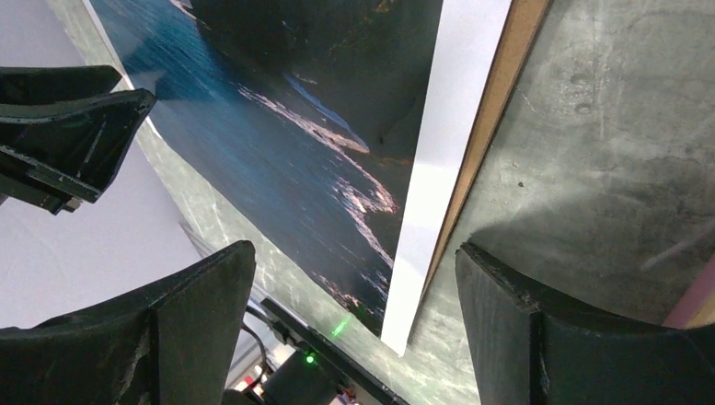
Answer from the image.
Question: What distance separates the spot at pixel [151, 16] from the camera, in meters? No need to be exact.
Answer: 0.22

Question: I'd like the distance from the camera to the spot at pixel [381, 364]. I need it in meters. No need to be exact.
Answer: 0.32

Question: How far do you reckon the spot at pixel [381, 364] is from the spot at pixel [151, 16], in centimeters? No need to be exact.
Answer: 28

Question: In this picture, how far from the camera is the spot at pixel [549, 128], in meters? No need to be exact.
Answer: 0.10

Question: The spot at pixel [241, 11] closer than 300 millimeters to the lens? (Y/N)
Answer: Y

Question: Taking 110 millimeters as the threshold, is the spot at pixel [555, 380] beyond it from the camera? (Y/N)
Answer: N

